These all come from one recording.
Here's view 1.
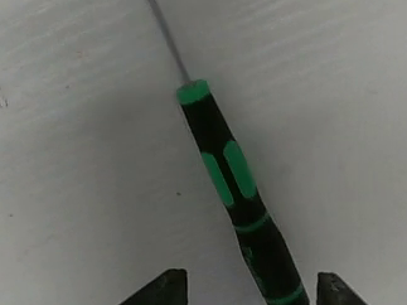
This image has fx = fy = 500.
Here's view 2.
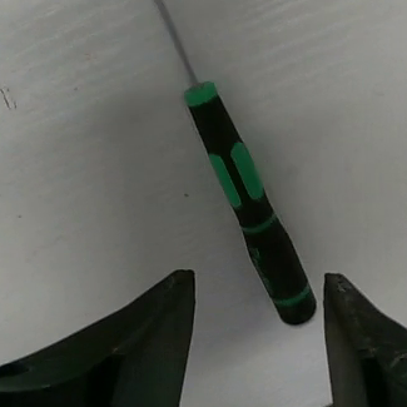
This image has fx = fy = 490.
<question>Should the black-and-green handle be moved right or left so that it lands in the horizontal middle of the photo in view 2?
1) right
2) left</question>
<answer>2) left</answer>
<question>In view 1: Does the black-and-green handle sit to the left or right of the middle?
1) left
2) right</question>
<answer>2) right</answer>
